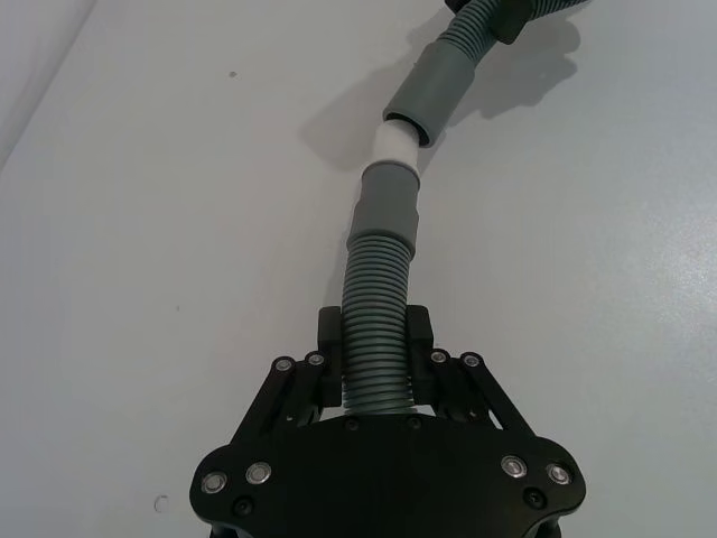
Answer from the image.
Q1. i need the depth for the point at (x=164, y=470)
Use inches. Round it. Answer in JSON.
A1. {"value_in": 6}

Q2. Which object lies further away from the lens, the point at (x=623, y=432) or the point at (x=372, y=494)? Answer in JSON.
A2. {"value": "point at (x=623, y=432)"}

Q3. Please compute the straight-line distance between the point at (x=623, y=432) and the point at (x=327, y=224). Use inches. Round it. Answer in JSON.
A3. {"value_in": 5}

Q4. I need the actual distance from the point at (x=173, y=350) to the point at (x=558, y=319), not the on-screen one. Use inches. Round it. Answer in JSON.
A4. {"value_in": 6}

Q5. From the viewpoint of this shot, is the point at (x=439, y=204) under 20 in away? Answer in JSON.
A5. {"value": true}

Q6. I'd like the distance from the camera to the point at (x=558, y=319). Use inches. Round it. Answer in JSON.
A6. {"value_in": 6}

